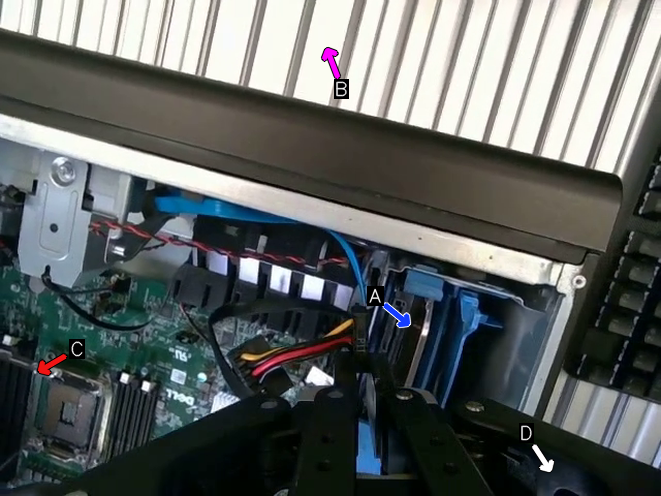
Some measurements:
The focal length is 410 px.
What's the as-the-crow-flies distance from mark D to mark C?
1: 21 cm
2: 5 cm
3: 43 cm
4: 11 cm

3

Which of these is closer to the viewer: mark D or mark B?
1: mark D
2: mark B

1

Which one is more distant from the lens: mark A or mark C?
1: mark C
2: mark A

1

